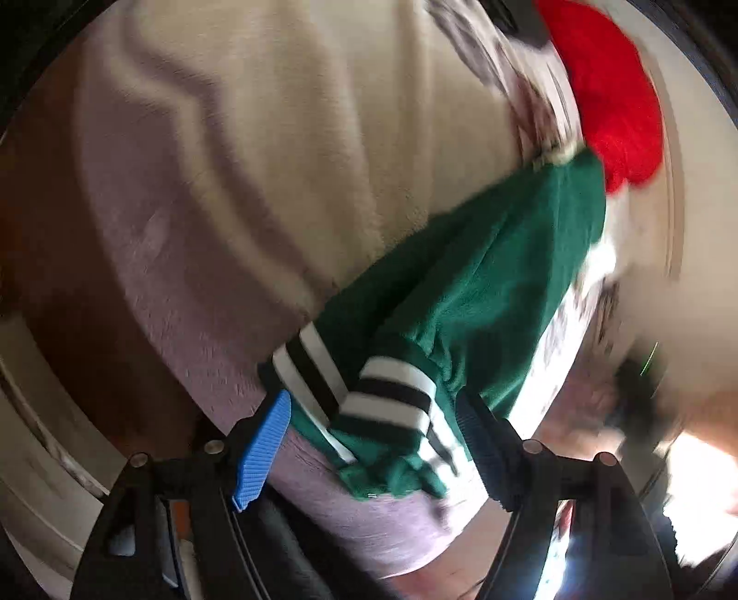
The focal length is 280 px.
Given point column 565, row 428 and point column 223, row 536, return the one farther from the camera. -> Point column 565, row 428.
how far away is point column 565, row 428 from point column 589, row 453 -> 23.8 centimetres.
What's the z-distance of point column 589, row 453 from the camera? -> 105.2 centimetres.
